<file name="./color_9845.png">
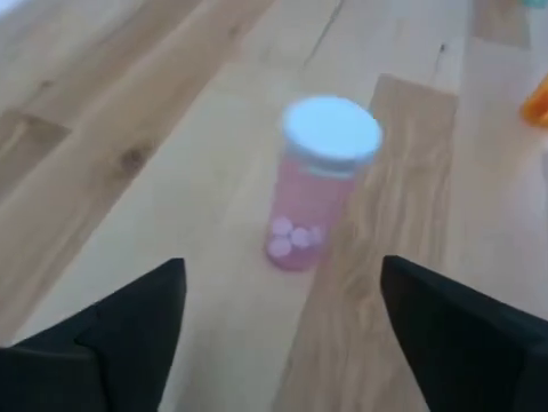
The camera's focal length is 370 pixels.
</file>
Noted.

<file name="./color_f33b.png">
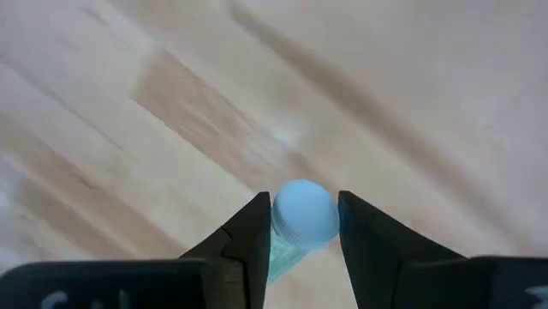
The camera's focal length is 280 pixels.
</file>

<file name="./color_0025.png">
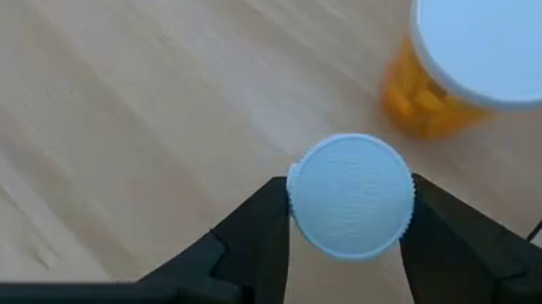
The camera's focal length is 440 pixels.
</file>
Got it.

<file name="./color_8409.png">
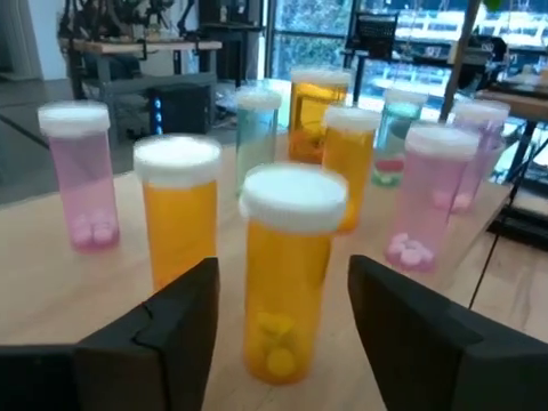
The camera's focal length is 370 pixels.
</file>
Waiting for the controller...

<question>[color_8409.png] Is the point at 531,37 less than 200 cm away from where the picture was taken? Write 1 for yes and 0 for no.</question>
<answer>0</answer>
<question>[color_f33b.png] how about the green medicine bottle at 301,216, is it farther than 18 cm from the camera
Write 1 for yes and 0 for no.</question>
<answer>0</answer>
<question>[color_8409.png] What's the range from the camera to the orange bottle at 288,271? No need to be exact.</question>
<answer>Roughly 10 cm.</answer>
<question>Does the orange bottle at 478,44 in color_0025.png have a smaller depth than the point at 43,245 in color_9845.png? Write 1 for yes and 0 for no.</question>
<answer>1</answer>
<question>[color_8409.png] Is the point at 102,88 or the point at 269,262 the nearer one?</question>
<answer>The point at 269,262.</answer>
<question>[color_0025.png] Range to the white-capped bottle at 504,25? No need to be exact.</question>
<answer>Roughly 10 cm.</answer>
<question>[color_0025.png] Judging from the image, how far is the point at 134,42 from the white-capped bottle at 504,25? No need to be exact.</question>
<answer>Roughly 13 cm.</answer>
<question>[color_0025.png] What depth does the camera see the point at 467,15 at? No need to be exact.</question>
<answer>Roughly 10 cm.</answer>
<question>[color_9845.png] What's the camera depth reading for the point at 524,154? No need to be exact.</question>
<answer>Roughly 20 cm.</answer>
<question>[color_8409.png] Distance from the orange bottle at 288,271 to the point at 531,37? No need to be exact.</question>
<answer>Roughly 421 cm.</answer>
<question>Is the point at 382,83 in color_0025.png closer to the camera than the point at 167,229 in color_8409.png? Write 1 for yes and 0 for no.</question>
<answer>0</answer>
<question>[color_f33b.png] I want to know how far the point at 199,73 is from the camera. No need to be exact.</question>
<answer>Roughly 18 cm.</answer>
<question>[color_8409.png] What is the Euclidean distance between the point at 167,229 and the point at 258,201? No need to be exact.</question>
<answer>Roughly 4 cm.</answer>
